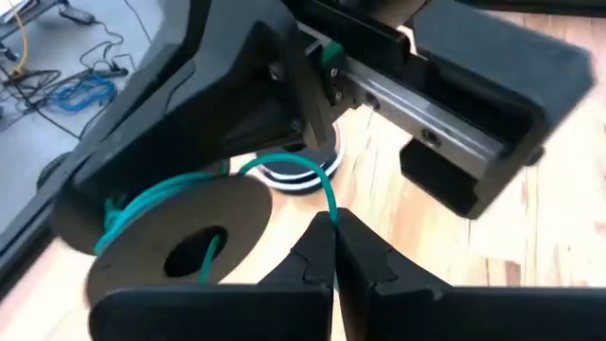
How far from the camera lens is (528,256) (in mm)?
211

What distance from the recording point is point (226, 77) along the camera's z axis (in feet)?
0.291

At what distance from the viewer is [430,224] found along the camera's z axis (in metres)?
0.232

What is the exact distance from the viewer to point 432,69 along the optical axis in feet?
0.282

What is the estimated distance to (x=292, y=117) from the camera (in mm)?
114

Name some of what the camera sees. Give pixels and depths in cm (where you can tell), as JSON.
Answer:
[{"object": "dark flat spool", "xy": [178, 238], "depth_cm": 10.7}, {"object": "strand", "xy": [329, 192]}]

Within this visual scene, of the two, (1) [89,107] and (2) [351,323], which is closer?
(2) [351,323]

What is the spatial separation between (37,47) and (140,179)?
2.633 metres

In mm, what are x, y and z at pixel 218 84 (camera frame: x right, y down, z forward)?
(-25, -26, 89)

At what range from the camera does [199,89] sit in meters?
0.089

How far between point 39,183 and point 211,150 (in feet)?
5.388

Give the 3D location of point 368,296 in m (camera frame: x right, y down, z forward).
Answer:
(0.013, 0.026, 0.064)

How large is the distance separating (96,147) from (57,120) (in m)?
1.886

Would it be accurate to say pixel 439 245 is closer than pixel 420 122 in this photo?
No

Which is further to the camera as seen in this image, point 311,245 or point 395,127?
point 395,127

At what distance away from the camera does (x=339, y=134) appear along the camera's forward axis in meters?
0.291

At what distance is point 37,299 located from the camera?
0.776 ft

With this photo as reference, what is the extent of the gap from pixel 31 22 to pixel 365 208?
111.27 inches
